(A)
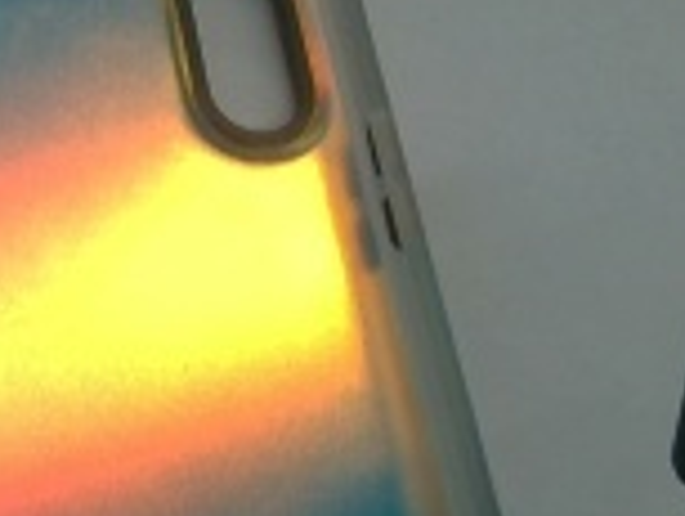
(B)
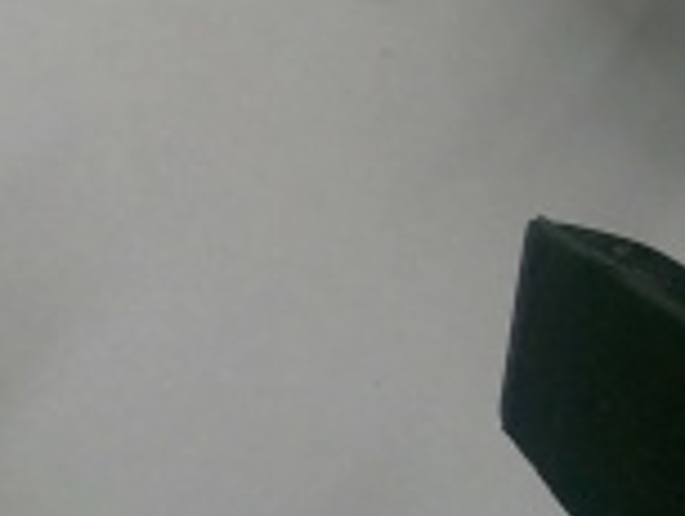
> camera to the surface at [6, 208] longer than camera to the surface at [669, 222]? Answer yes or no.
no
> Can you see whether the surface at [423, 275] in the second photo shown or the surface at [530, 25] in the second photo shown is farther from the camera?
surface at [530, 25] in the second photo shown
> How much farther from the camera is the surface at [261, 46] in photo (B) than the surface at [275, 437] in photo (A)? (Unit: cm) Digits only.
12.3
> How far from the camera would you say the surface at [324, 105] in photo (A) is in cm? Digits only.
13.4
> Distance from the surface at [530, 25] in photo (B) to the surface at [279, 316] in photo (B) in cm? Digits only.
15.7
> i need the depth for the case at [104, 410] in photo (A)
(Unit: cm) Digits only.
10.8
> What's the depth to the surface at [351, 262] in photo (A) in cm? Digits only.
12.7
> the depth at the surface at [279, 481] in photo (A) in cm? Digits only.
11.4
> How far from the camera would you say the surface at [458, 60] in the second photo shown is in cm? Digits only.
28.5
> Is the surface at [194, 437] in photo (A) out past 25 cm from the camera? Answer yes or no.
no
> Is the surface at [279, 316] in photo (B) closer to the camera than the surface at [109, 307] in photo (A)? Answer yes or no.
no
